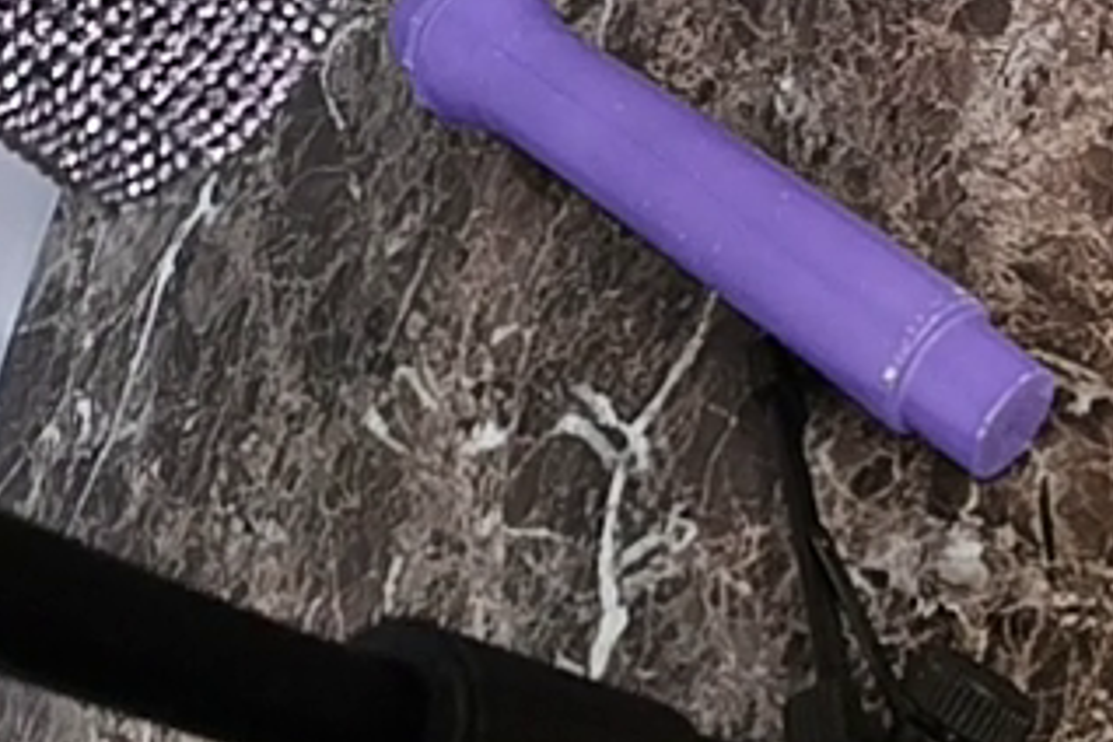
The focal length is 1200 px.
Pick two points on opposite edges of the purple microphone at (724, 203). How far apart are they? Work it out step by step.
Physical size ≈ 3.0 cm
Opposite edges: (683, 263), (759, 154)
Size in pixels = sqrt((759 - 683)^2 + (263 - 154)^2) = 133 px
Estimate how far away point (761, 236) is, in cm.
24.7
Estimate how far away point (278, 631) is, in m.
0.083
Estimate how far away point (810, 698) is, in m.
0.173
